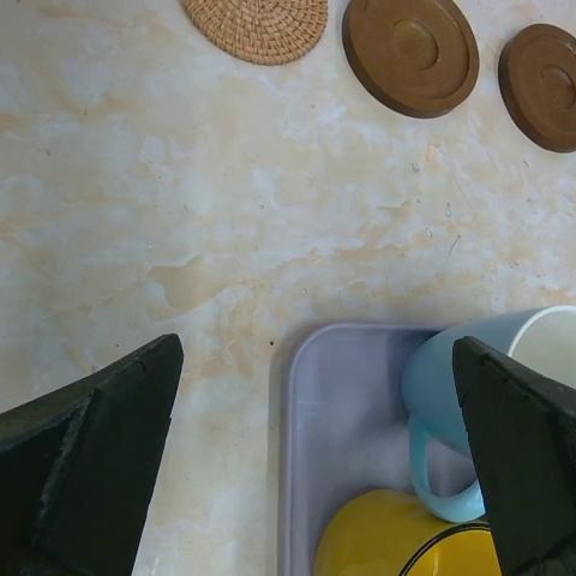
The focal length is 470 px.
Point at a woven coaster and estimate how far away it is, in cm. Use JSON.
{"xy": [258, 30], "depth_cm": 29.7}
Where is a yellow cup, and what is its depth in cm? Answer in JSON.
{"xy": [382, 534], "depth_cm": 21.4}
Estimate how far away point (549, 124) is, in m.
0.370
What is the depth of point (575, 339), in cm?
23.3
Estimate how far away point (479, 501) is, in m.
0.193
